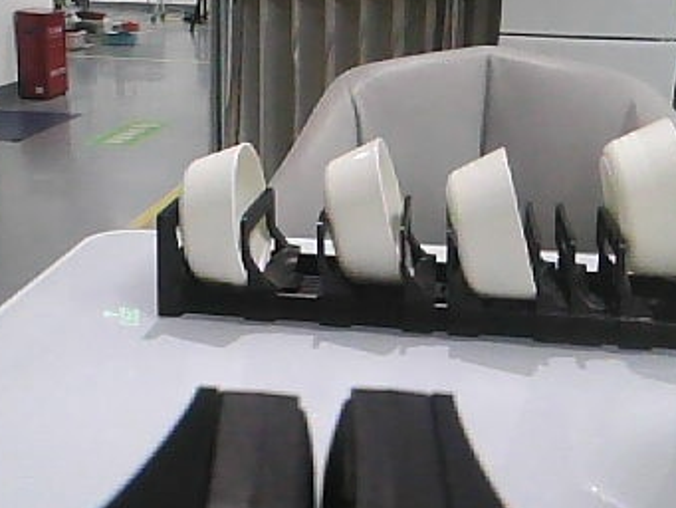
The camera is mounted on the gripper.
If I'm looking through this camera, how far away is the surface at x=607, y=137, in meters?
0.995 meters
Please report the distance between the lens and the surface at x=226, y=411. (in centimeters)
10.7 centimeters
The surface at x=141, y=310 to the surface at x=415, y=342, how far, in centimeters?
21.1 centimeters
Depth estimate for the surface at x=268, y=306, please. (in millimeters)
719 millimeters
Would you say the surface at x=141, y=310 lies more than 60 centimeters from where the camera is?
yes
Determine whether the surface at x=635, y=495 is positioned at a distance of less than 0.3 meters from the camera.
no
